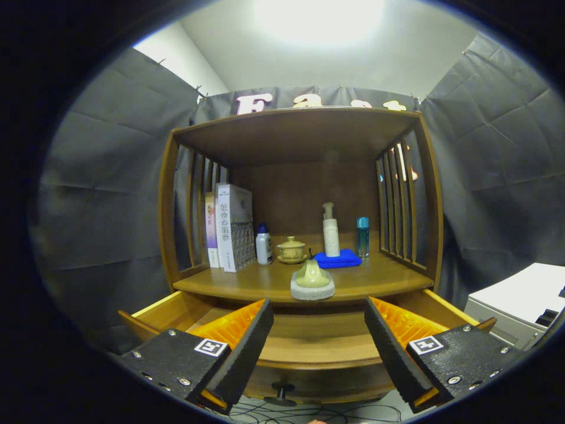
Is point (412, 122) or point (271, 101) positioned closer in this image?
point (412, 122)

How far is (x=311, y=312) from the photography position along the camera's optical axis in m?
0.409

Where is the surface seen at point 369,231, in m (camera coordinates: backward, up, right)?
(-0.597, -0.075, 0.292)

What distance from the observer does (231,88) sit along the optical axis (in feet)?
7.276

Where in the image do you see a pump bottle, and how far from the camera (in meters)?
(331, 233), 0.535 meters

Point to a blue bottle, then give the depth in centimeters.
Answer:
(363, 235), 51.1 centimeters

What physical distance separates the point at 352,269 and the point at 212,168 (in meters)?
0.512

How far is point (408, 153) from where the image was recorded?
1.176 ft

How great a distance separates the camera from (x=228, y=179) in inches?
26.53

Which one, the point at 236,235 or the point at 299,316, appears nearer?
the point at 299,316

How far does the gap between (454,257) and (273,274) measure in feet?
3.725

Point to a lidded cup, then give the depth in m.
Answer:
(291,248), 0.512 m

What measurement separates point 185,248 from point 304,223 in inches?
27.71

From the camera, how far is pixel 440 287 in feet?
2.811

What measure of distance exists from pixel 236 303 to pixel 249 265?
13.0 cm

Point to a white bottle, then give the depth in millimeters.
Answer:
(263, 244), 521 millimeters

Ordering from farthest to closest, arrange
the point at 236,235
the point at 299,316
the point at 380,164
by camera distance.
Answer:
the point at 380,164 > the point at 236,235 > the point at 299,316

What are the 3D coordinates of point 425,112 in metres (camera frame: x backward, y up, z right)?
(-1.009, 0.945, 1.074)

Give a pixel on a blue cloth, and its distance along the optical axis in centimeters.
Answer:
[340, 261], 45.3 centimeters

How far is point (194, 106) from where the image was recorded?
1.152m

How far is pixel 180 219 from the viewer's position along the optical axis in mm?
954

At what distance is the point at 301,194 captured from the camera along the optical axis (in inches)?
25.43
